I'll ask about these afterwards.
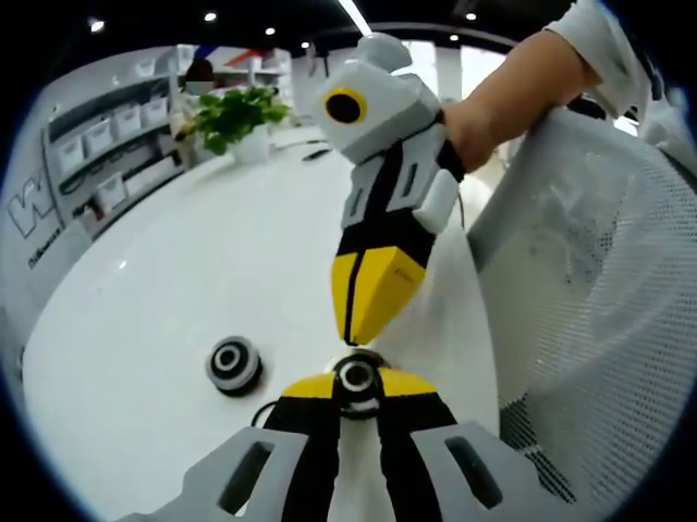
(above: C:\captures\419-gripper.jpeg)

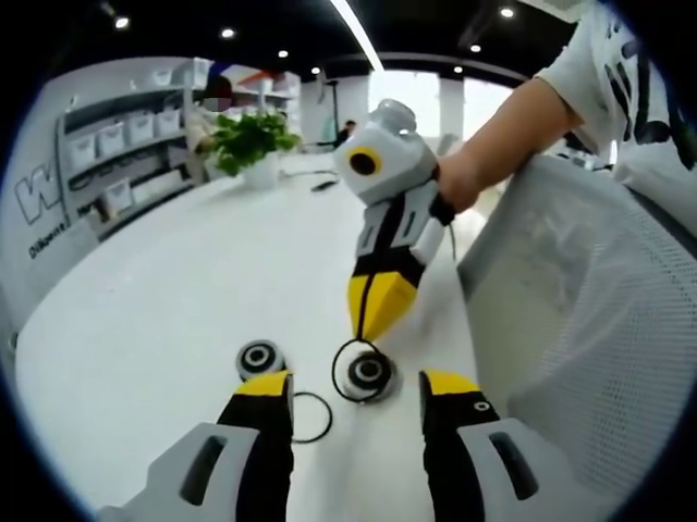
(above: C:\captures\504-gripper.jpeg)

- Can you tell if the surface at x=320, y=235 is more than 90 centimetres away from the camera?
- No.
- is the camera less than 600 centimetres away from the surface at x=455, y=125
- Yes.
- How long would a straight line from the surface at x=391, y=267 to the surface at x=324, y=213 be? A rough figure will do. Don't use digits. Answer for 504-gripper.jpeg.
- Thirty-six centimetres.
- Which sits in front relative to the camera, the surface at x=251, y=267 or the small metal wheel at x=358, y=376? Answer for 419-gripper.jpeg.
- The small metal wheel at x=358, y=376.
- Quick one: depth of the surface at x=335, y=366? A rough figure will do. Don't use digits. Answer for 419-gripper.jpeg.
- Thirteen centimetres.
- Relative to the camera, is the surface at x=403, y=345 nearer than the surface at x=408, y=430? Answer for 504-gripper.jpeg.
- No.
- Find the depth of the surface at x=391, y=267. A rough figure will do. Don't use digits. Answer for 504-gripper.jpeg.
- Sixteen centimetres.
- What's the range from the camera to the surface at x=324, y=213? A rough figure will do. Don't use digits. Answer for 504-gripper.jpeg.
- Forty-nine centimetres.
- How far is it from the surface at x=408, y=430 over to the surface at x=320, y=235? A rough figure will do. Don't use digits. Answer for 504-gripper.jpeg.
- Thirty-three centimetres.
